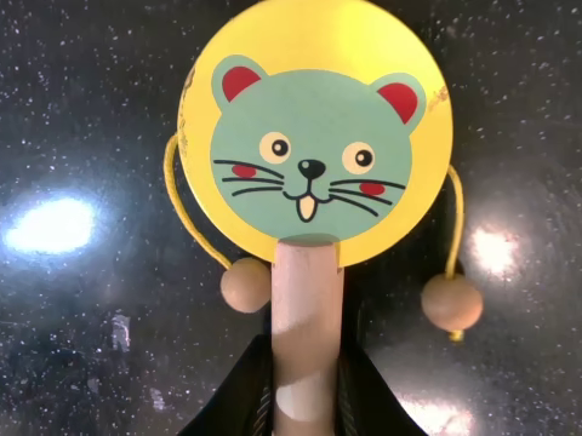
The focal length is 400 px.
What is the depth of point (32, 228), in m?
0.096
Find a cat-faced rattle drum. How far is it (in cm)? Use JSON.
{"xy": [312, 139], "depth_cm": 7.4}
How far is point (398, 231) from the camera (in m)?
0.079
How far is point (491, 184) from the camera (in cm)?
8.0
